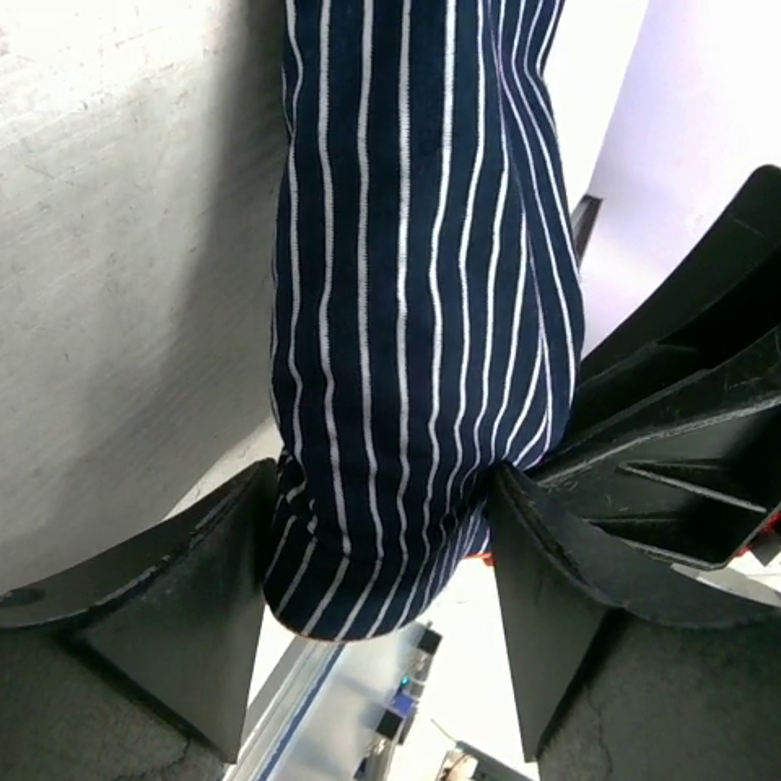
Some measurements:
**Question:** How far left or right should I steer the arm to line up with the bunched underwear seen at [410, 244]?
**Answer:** Just about 0.2 inches to the right.

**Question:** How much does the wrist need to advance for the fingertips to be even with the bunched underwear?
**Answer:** That'd be 0.3 inches.

